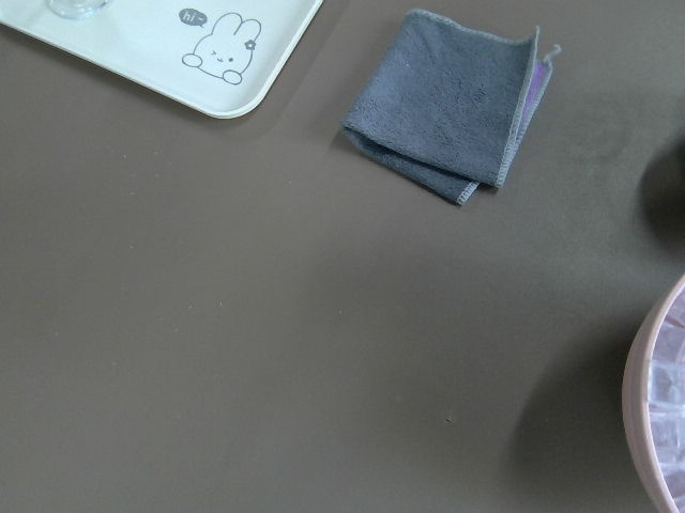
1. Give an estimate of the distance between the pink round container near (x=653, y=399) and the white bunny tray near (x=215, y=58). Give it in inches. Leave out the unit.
15.6
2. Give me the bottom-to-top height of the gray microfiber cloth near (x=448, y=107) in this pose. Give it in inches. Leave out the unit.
0.9
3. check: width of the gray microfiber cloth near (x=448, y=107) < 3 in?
No.
